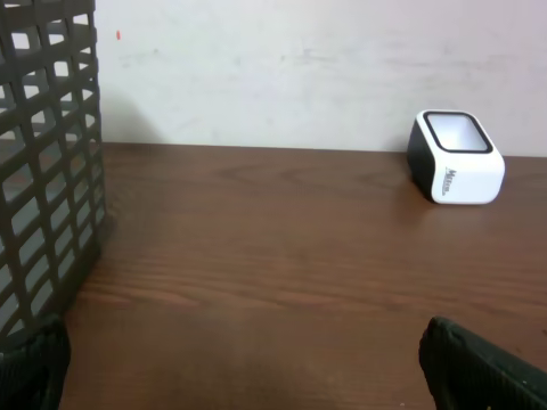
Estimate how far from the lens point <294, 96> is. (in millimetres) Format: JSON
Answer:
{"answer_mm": 574}
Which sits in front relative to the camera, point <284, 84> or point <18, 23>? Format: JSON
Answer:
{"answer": "point <18, 23>"}
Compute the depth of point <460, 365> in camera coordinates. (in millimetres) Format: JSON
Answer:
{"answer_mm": 82}
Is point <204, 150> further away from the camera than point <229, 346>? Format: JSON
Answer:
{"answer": true}
